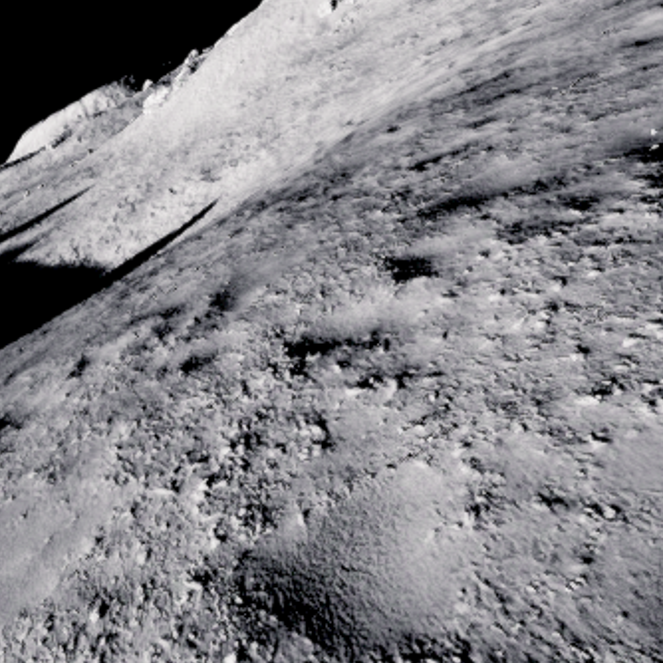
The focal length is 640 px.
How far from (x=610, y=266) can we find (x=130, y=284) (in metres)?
10.5

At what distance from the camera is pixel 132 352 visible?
6.61m

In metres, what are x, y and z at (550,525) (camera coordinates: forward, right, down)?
(2.50, 0.76, 0.69)

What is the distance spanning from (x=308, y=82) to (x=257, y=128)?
604cm

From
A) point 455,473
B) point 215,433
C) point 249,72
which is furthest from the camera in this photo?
point 249,72

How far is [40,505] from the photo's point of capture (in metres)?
4.39

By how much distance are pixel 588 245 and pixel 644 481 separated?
2003 millimetres

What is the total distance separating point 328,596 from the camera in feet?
8.59

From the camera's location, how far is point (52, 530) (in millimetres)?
4001

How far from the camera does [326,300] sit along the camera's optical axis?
5.29m

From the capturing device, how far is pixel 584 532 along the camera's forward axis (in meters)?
2.41

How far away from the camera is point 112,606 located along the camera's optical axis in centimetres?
311

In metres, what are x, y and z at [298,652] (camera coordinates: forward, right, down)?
(2.45, -0.14, 1.18)

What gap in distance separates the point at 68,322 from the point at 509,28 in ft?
49.6

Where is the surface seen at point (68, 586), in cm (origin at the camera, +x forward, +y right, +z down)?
(340, -146, 140)

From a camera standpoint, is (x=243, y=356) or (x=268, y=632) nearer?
(x=268, y=632)

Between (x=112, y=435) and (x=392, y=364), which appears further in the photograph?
(x=112, y=435)

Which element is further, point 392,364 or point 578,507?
point 392,364

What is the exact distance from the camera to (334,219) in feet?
25.0

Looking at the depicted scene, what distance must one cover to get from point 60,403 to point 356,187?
190 inches

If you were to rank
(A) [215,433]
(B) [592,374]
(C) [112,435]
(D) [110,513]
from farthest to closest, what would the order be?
(C) [112,435] > (A) [215,433] > (D) [110,513] > (B) [592,374]

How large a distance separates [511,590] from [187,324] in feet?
15.7

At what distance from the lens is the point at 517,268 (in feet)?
14.0
